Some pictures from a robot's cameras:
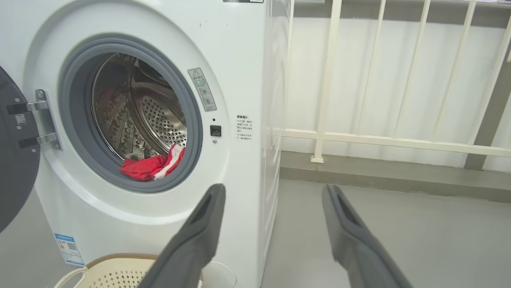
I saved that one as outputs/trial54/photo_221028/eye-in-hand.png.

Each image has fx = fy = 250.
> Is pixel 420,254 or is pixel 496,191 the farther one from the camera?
Pixel 496,191
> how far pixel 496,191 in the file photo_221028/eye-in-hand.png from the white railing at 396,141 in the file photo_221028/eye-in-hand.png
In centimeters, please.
Approx. 53.1 cm
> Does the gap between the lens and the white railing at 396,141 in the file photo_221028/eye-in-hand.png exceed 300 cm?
Nope
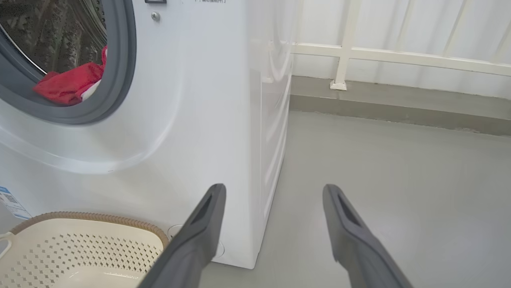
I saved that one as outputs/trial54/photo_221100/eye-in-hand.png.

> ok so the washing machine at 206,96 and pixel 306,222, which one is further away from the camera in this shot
Pixel 306,222
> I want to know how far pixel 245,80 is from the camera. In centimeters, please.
Approx. 25.3 cm
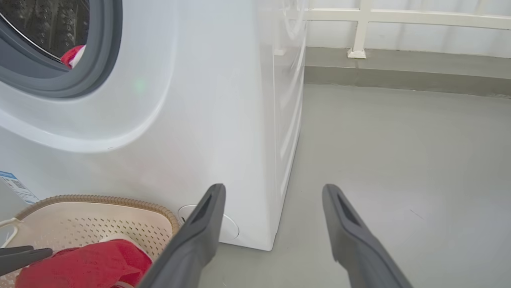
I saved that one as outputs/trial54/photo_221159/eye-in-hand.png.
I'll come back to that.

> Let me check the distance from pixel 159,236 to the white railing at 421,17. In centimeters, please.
Approx. 113.7 cm
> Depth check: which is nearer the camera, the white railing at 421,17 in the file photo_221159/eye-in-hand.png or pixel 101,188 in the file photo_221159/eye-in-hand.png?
Pixel 101,188 in the file photo_221159/eye-in-hand.png
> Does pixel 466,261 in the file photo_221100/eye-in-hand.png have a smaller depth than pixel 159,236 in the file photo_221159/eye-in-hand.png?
Nope
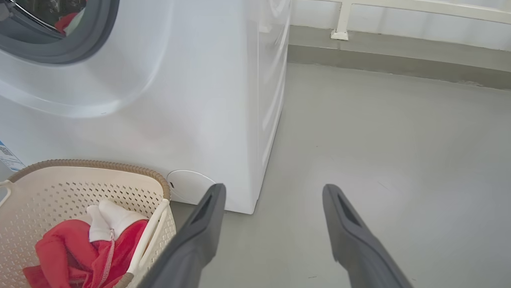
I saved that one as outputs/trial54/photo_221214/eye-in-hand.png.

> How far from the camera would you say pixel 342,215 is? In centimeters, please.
Approx. 8.7 cm
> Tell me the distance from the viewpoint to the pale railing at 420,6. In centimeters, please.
Approx. 96.2 cm
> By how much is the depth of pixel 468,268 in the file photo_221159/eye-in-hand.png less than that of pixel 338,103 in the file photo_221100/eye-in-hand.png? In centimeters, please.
66.4 cm
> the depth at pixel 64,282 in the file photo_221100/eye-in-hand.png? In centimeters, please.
Approx. 45.4 cm
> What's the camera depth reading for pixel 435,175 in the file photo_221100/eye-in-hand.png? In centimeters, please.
Approx. 73.0 cm
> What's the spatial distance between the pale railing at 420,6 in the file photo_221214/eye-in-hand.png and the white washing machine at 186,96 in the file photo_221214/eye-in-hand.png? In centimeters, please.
Approx. 107.9 cm
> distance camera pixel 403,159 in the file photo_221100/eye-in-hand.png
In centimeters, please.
Approx. 80.1 cm
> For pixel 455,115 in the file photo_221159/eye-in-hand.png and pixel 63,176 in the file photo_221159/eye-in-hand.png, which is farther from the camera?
Pixel 455,115 in the file photo_221159/eye-in-hand.png
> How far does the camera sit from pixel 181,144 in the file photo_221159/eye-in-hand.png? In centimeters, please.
Approx. 30.9 cm
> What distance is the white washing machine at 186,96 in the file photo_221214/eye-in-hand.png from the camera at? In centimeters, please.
Approx. 32.1 cm
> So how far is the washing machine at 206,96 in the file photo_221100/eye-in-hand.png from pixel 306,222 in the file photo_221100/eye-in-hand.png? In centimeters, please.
Approx. 43.5 cm
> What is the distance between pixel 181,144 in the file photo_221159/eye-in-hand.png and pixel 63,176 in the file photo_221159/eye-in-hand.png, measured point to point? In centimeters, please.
Approx. 28.1 cm
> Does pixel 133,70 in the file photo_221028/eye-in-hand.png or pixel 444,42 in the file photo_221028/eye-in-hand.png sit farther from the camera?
Pixel 444,42 in the file photo_221028/eye-in-hand.png
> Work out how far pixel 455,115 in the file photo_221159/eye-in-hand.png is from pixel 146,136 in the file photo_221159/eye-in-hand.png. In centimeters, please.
Approx. 93.8 cm
